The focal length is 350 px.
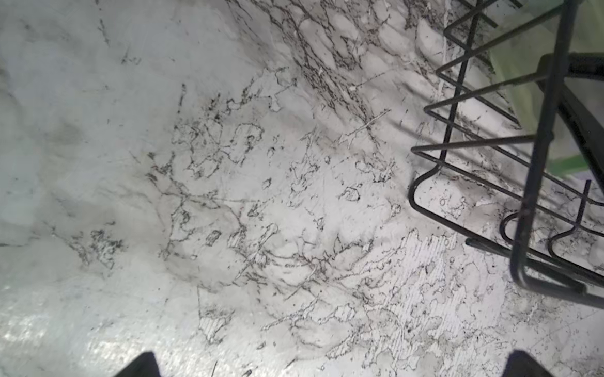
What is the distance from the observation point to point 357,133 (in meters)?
0.224

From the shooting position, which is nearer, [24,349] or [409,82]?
[24,349]

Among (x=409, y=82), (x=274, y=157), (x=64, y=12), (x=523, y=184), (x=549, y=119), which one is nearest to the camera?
(x=549, y=119)

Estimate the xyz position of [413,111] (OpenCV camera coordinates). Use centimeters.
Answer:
(8.1, -5.2, 24.1)

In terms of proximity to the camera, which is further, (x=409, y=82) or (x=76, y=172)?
(x=409, y=82)

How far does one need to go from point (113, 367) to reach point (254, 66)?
0.161 meters

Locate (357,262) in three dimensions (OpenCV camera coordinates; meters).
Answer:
(0.039, 0.046, 0.234)

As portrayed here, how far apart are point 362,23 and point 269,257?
0.149m

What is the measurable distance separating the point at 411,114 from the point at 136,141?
0.174 m

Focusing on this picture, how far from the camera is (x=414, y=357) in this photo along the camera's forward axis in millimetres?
264

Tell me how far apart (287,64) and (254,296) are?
12.8cm

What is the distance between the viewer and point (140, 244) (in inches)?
7.09

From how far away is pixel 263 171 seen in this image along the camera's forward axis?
7.93 inches

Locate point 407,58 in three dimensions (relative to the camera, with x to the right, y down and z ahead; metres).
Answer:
(0.075, -0.085, 0.234)

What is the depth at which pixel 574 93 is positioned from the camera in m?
0.163

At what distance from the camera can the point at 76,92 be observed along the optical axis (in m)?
0.163

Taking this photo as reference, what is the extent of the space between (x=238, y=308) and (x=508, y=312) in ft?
0.824

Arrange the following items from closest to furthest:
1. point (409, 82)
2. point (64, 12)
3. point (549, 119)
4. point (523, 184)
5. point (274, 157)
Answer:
1. point (549, 119)
2. point (64, 12)
3. point (274, 157)
4. point (409, 82)
5. point (523, 184)

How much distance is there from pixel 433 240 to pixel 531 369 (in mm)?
189

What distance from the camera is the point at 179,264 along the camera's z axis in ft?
0.619

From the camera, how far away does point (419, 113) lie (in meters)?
0.243

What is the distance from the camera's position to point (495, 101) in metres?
0.274

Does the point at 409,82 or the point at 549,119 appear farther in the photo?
the point at 409,82
